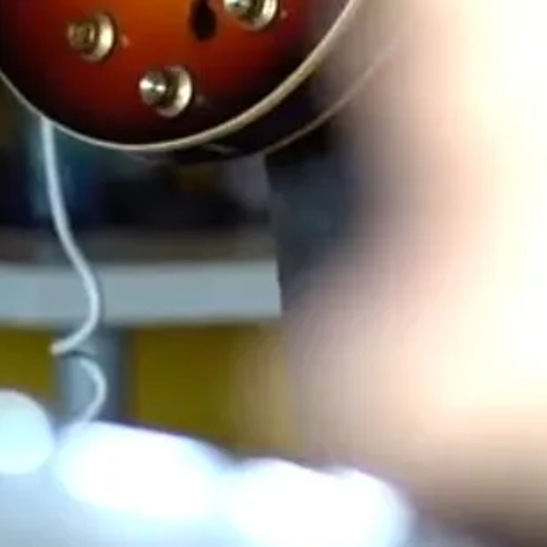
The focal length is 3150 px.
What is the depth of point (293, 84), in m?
1.502
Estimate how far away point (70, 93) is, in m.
1.641
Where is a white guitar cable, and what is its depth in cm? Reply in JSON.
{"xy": [86, 278], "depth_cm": 178.6}
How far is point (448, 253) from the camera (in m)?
1.492
